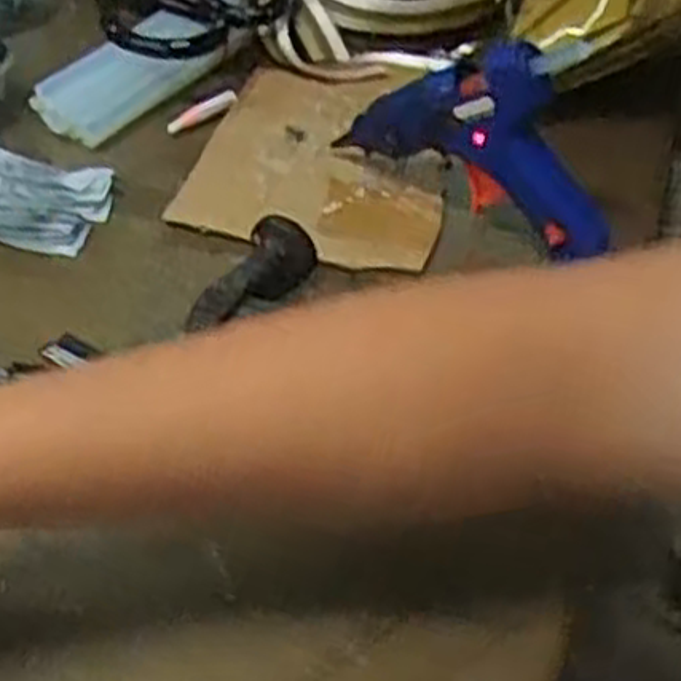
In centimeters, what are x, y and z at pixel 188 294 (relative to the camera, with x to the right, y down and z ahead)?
(-7.0, -2.1, 50.1)

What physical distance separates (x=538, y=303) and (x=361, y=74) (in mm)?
356

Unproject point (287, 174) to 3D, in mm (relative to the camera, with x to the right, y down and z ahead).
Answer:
(-27, -83, 564)

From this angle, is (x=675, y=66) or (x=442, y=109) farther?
(x=675, y=66)

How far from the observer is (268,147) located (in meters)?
0.58

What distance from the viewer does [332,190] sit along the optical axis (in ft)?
1.83

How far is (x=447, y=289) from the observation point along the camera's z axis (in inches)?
12.47

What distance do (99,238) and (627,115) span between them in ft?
1.00

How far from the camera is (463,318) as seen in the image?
311mm

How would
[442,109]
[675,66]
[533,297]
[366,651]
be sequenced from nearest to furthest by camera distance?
[533,297] → [366,651] → [442,109] → [675,66]

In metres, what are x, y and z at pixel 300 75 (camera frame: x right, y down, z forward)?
(-0.023, -0.144, 0.621)

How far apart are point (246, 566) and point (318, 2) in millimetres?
363

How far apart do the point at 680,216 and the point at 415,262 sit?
0.21 meters

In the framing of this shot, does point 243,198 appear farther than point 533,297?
Yes

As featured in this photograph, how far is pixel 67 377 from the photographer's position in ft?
0.99

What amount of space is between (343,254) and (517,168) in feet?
0.28

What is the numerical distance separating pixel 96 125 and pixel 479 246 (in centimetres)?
20.8

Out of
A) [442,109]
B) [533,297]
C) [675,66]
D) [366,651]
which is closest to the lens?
[533,297]

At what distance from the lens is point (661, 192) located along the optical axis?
2.198 feet

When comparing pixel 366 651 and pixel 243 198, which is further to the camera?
pixel 243 198

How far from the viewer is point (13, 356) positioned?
1.537 feet

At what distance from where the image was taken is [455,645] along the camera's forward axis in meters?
0.38

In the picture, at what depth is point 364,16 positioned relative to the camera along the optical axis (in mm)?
633
